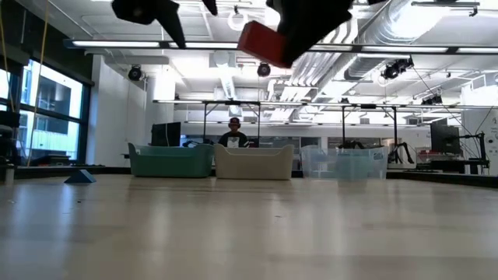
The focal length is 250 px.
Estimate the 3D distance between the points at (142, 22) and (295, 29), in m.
0.238
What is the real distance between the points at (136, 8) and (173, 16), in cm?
7.4
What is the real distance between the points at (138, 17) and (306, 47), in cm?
25.0
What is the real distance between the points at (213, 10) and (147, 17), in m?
0.139
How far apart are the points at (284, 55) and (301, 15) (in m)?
0.043
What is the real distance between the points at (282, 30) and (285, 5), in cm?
2.8
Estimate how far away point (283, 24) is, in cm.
30.4
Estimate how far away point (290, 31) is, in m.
0.307
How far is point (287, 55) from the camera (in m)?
0.282
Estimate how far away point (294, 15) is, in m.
0.305
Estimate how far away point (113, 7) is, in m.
0.336
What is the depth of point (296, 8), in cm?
30.5
